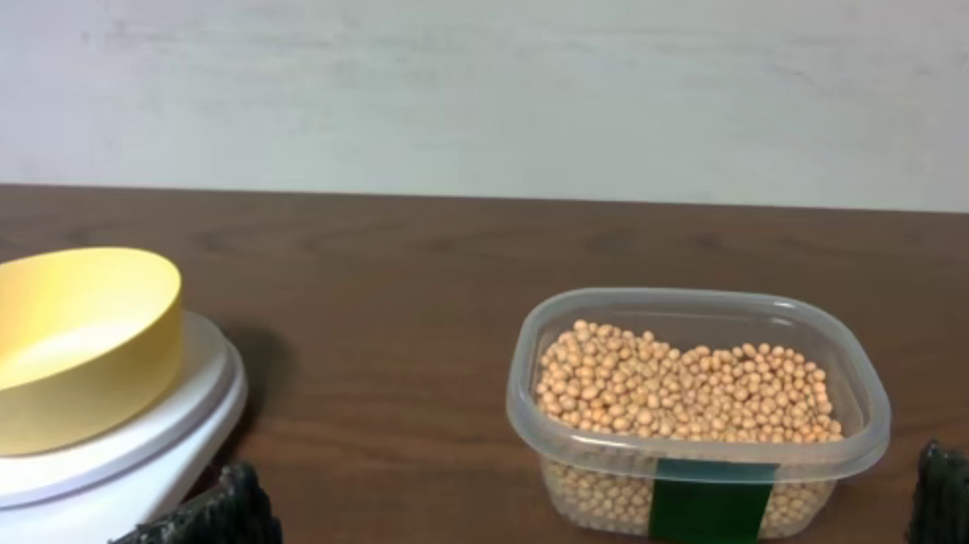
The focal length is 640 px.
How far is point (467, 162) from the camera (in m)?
0.607
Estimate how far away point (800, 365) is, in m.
0.322
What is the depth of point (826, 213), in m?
0.613
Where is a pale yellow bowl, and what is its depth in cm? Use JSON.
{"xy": [65, 314], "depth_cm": 33.2}
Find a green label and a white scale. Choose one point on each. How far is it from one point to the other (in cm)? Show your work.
Green label: pixel (706, 513), depth ~ 27.1 cm
White scale: pixel (48, 503), depth ~ 27.5 cm
Offset across the image ~ 28.5 cm
Depth offset = 27.5 - 27.1 = 0.4 cm
Total distance = sqrt(offset across the image**2 + depth offset**2) = sqrt(28.5**2 + 0.4**2) = 28.5 cm
